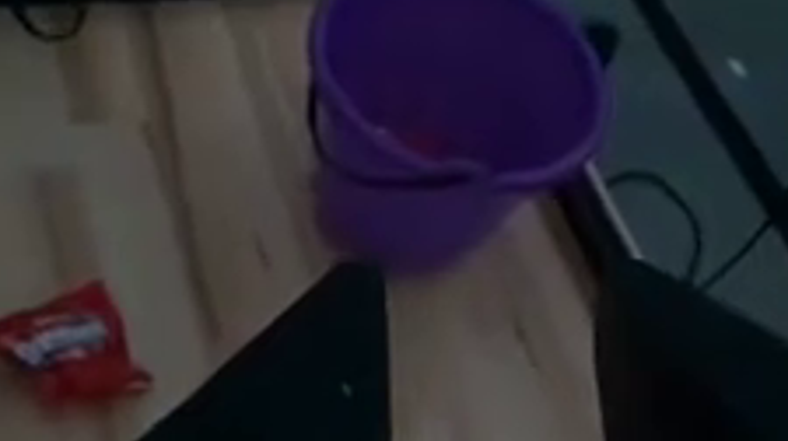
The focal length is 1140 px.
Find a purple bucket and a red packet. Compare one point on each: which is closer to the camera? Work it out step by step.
Purple bucket: pixel (460, 110), depth ≈ 71.0 cm
Red packet: pixel (61, 337), depth ≈ 57.3 cm
Comparison: 57.3 < 71.0
Answer: red packet
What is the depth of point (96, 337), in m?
0.581
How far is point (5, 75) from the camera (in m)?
0.695
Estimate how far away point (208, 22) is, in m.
0.771
